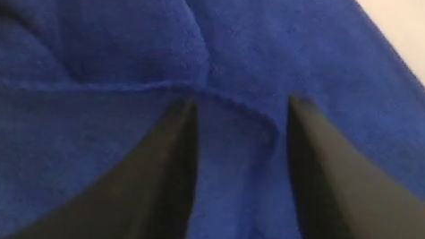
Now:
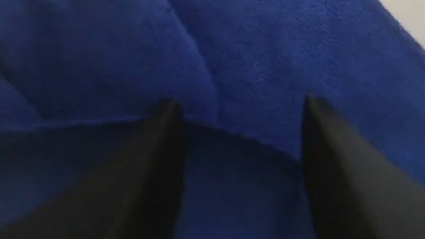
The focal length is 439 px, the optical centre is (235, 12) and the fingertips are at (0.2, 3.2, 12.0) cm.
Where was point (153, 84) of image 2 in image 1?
[158, 44]
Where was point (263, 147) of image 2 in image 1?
[249, 111]
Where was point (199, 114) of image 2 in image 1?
[193, 73]
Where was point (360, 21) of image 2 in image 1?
[329, 3]
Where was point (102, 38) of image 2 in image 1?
[116, 5]
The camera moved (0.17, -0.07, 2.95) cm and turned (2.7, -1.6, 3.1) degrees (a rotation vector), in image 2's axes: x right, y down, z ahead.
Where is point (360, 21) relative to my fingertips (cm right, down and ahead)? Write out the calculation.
Same point in image 1: (329, 3)
Lens distortion: small
With the camera's turn undone = (329, 3) rotated by (-2.7, 1.6, -3.1) degrees = (342, 18)
Shift in x = 342 - 360 = -18 px
Pixels from centre = 342 - 235 = 107 px
Depth = (focal length * move right - pixels from centre * move ahead) / shift = (439 * 0.17 - 107 * 2.95) / (-18) = (74.63 - 315.65) / (-18) = -241.02 / (-18) = 13.4 cm
Right of the camera = (x - centre x) * depth / focal length = (360 - 235) * 13.4 / 439 = 3.8 cm
Down from the camera = (y - centre y) * depth / focal length = (21 - 12) * 13.4 / 439 = 0.3 cm
From the fingertips = (right, down, depth) - fingertips = (3.8, 0.3, 13.4) - (0.2, 3.2, 12.0) = (3.6, -2.9, 1.4) cm
Between the fingers? no
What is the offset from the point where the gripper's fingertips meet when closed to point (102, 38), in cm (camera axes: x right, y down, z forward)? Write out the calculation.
Same point in image 1: (116, 5)
Lens distortion: small
With the camera's turn undone = (116, 5) rotated by (-2.7, 1.6, -3.1) degrees = (129, 32)
Shift in x = 129 - 102 = 27 px
Pixels from centre = 129 - 235 = -106 px
Depth = (focal length * move right - pixels from centre * move ahead) / shift = (439 * 0.17 - (-106) * 2.95) / 27 = (74.63 - (-312.7)) / 27 = 387.33 / 27 = 14.3 cm
Right of the camera = (x - centre x) * depth / focal length = (102 - 235) * 14.3 / 439 = -4.3 cm
Down from the camera = (y - centre y) * depth / focal length = (38 - 12) * 14.3 / 439 = 0.8 cm
From the fingertips = (right, down, depth) - fingertips = (-4.3, 0.8, 14.3) - (0.2, 3.2, 12.0) = (-4.5, -2.4, 2.3) cm
Between the fingers? no
